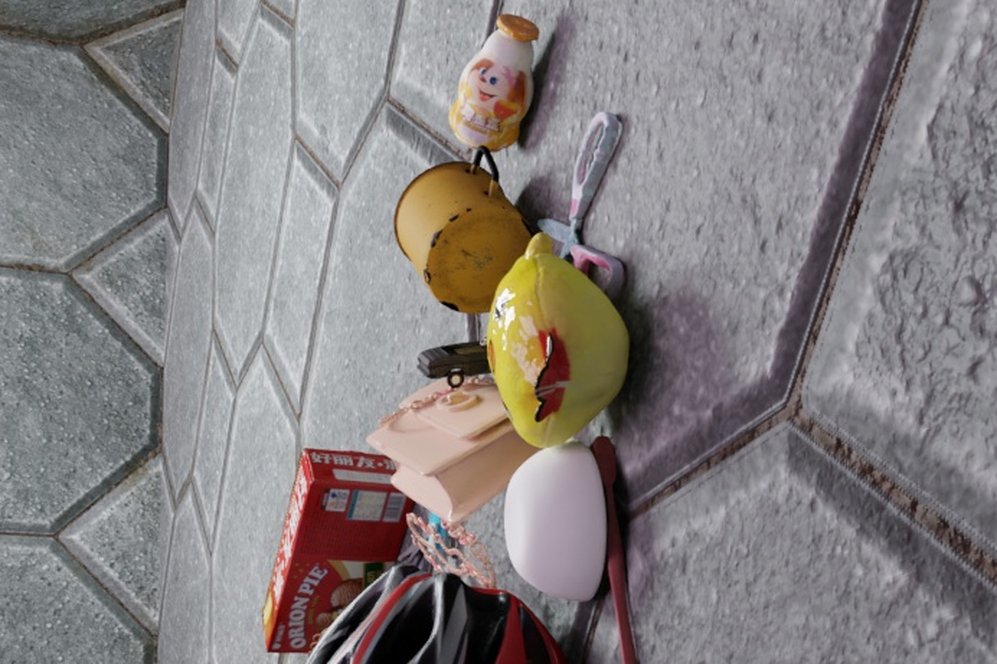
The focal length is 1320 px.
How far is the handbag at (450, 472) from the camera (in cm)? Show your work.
Endpoints: (403, 399), (503, 490)
Real span ≈ 11.2 cm
Span in the image = √((503 − 403)² + (490 − 399)²) = 135 px
Depth = focal length × real span / span in the image = 1320 × 11.2 / 135 = 109.5 cm
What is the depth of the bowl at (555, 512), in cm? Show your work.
Endpoints: (574, 442), (574, 602)
Real span ≈ 11.4 cm
Span in the image = 602 − 442 = 160 px
Depth = focal length × real span / span in the image = 1320 × 11.4 / 160 = 94.0 cm
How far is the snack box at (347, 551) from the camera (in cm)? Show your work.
Endpoints: (355, 451), (303, 653)
Real span ≈ 21.9 cm
Span in the image = √((355 − 303)² + (653 − 451)²) = 209 px
Depth = focal length × real span / span in the image = 1320 × 21.9 / 209 = 138.3 cm
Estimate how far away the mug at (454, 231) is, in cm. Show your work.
Endpoints: (417, 175), (489, 310)
Real span ≈ 12.6 cm
Span in the image = √((489 − 417)² + (310 − 175)²) = 153 px
Depth = focal length × real span / span in the image = 1320 × 12.6 / 153 = 108.7 cm
